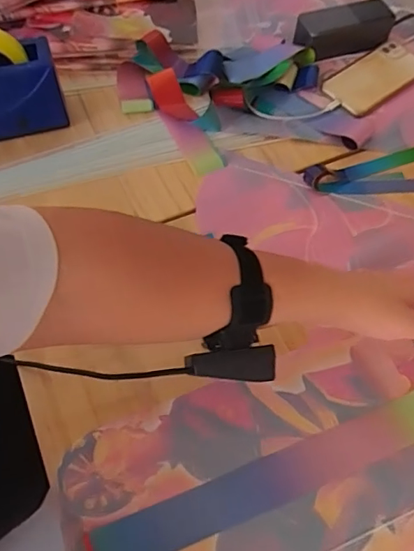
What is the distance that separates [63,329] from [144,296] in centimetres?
6.0

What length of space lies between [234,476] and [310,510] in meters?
0.067

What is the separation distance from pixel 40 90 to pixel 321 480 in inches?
20.28

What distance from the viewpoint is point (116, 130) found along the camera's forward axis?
656mm

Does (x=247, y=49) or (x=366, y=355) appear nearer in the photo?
(x=366, y=355)

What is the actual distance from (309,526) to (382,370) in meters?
0.160

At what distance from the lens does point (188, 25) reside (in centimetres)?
75.4

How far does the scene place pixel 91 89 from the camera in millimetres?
693

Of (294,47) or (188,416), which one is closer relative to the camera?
(188,416)

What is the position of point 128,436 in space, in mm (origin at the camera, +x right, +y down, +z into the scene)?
(-72, 147, 464)

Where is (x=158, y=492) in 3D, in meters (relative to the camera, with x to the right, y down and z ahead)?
(-0.043, 0.187, 0.443)

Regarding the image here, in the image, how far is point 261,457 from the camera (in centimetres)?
46.0

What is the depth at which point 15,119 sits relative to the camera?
0.605 metres

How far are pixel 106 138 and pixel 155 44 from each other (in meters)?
0.175

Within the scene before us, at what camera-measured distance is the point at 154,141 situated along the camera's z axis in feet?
2.097

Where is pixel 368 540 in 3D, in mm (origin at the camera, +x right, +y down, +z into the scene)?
(131, 217, 437)

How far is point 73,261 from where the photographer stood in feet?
1.013

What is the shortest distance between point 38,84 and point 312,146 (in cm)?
34.5

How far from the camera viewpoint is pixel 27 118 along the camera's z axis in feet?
1.998

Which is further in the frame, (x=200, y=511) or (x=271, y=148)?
(x=271, y=148)

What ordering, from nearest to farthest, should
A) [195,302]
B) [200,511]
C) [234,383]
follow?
1. [195,302]
2. [200,511]
3. [234,383]

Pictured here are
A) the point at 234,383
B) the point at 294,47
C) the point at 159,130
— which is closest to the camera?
the point at 234,383

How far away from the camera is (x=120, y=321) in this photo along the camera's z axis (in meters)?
0.342
